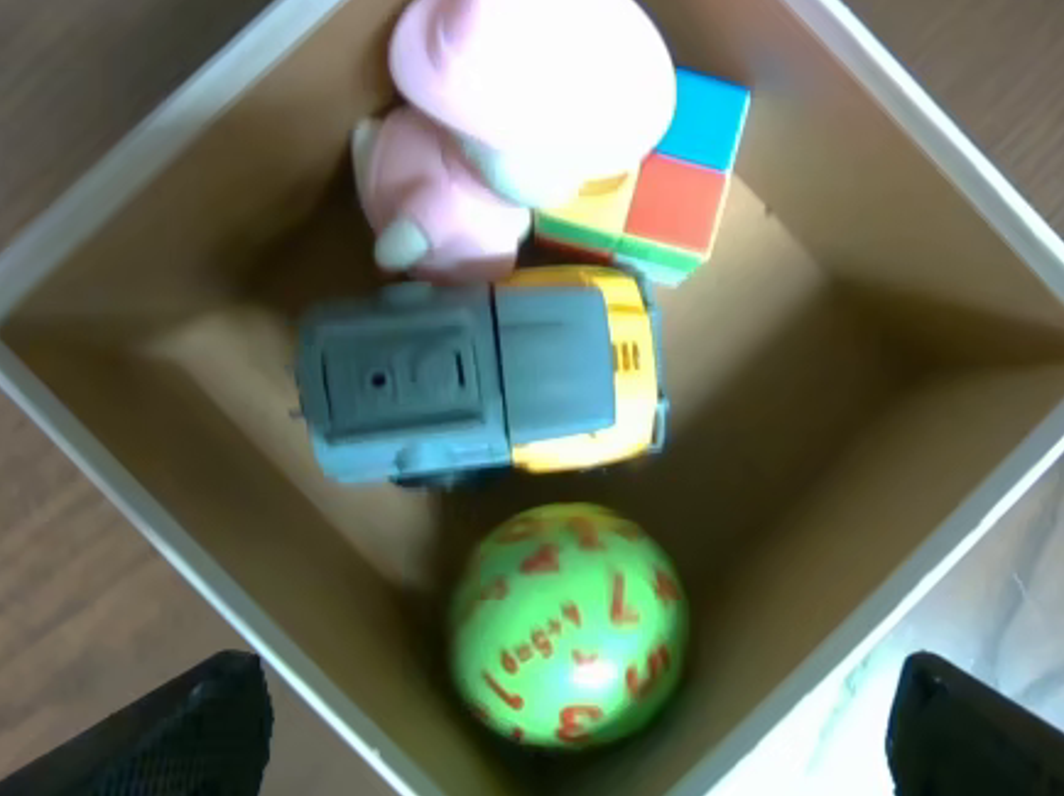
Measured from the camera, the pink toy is 17 centimeters away.
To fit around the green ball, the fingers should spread 6 centimeters.
